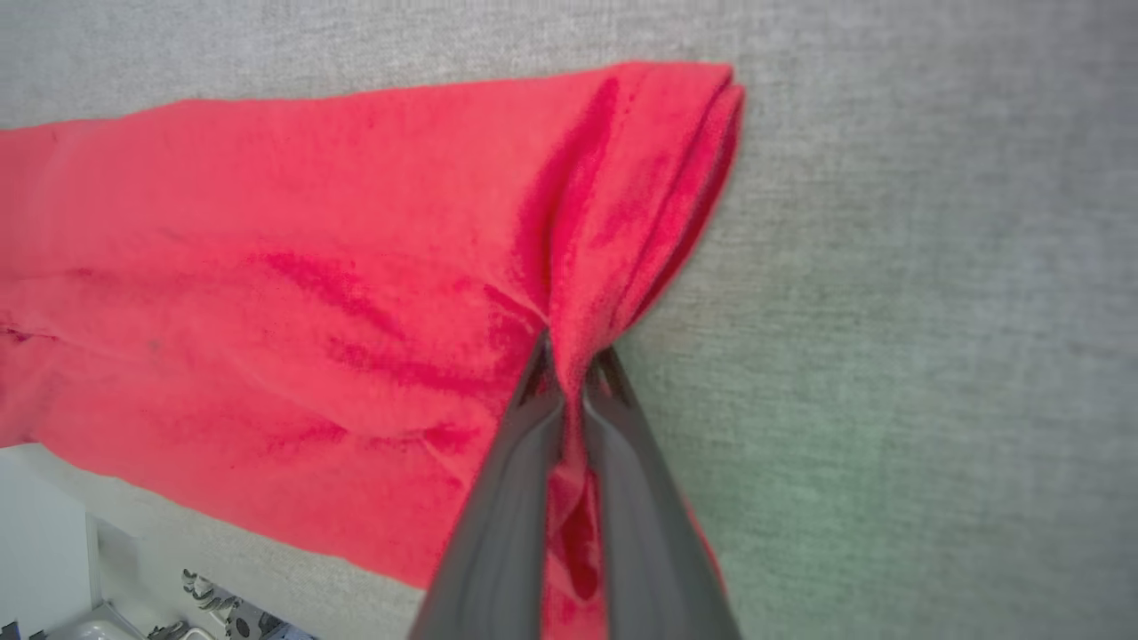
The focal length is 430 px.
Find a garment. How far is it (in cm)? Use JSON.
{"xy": [294, 265], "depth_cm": 12.8}
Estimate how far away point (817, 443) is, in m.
0.09
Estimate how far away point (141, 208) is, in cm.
14.0
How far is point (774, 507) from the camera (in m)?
0.10
